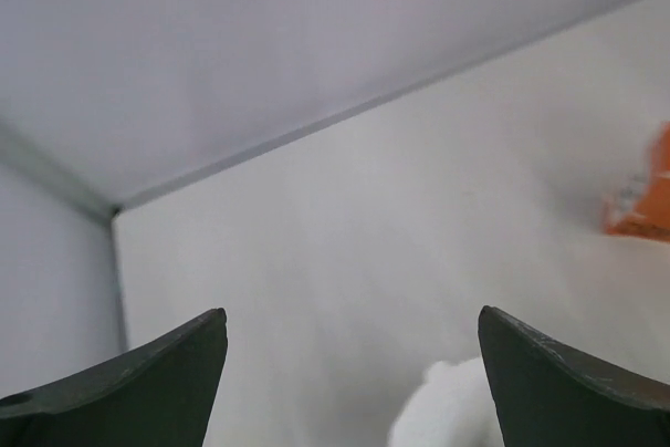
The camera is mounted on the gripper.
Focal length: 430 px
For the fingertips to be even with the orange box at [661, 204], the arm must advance 20 centimeters.
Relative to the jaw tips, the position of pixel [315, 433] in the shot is lower.
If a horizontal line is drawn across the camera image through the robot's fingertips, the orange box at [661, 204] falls above it.
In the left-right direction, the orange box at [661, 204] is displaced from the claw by 28 centimeters right.
